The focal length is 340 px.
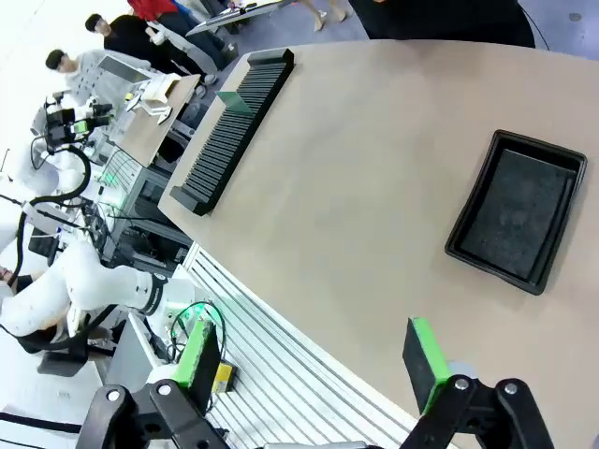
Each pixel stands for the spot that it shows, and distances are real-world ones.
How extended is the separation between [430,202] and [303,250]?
0.761ft

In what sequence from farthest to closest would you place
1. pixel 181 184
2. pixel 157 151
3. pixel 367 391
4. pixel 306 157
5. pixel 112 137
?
pixel 112 137 > pixel 157 151 > pixel 181 184 > pixel 306 157 > pixel 367 391

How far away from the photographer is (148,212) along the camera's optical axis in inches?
87.49

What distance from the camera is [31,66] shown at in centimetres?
283.2

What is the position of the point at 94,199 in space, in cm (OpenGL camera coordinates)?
(-119.4, 18.1, -170.8)

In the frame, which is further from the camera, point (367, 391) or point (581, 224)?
point (367, 391)

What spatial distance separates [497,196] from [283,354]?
55.4 cm

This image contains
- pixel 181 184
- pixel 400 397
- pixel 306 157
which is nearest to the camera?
pixel 400 397

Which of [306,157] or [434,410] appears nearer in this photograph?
[434,410]

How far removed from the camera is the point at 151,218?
2.178 metres

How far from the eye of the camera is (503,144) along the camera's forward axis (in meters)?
0.397

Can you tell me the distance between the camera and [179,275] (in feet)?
3.517

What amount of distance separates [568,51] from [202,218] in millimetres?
1782

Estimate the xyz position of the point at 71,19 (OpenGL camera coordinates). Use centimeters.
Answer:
(-282.8, 261.1, -287.3)

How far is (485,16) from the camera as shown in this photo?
0.499m

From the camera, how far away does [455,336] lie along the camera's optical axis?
0.380 m

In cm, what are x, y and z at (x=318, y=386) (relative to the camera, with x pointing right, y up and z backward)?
(3.6, -32.0, -64.4)

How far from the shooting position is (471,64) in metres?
0.483

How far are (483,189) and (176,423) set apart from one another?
1.420 feet

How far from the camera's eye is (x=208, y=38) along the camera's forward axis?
120.11 inches

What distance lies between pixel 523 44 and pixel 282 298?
2.407 ft

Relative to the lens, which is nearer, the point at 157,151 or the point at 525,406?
the point at 525,406

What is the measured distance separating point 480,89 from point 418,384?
515mm
